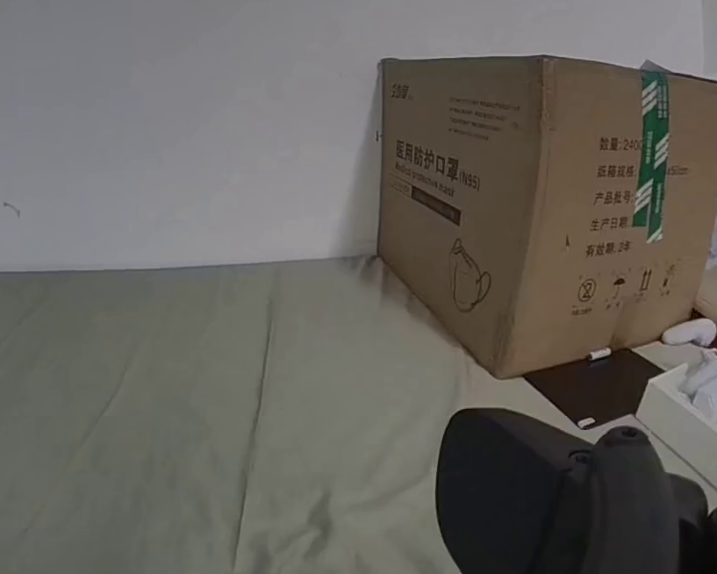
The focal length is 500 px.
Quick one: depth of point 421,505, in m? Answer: Looks like 0.566 meters.
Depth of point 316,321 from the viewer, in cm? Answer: 96.5 centimeters, roughly.
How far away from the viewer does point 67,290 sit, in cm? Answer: Roughly 96.9 centimeters.
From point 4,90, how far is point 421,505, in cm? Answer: That's roughly 115.8 centimeters.
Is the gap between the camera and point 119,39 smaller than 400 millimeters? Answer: No
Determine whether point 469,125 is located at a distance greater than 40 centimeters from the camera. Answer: Yes
